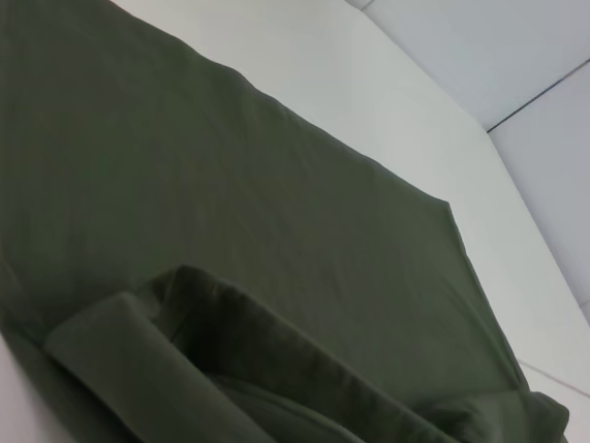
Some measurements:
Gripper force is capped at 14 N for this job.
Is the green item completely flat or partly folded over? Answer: Partly folded over
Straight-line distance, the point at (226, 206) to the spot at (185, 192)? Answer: It's about 33 millimetres.
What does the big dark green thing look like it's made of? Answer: It looks like soft woven fabric.
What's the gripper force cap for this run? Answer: 14 N
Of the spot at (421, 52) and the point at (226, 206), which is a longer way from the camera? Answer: The spot at (421, 52).
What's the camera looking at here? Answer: A dark green piece of cloth, partly bunched up, lying on a smooth white surface.
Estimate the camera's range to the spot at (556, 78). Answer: That's 1135 millimetres.
